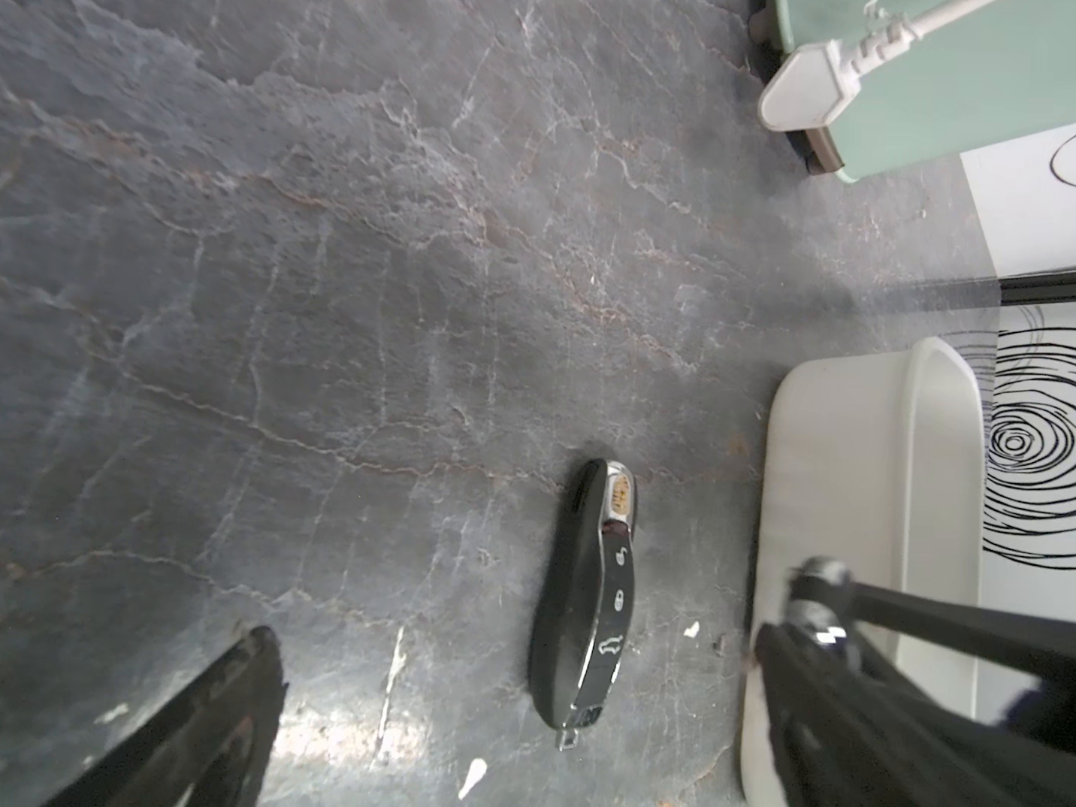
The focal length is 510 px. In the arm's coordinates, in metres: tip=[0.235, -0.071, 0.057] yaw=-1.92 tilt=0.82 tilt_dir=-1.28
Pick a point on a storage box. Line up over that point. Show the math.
Storage box: at (834, 468)
Spot straight below the gripper: (393, 562)
Offset right in the picture ≈ 0.194 m
Offset up in the picture ≈ 0.002 m
Picture right, in the arm's axes = (cos(yaw), sin(yaw)) = (cos(-1.92), sin(-1.92)) = (-0.342, -0.940)
Picture up, in the arm's axes = (-sin(yaw), cos(yaw)) = (0.940, -0.342)
Move = offset right × picture right + offset up × picture up = 0.194 × (-0.342, -0.940) + 0.002 × (0.940, -0.342) = (-0.064, -0.183) m
Goal = tip + move = (0.235, -0.071) + (-0.064, -0.183) = (0.171, -0.254) m
Length of the move = √((-0.064)² + (-0.183)²) = 0.194 m
Lined up before the move (within 0.02 m)? 0.194 ≥ 0.02, so no
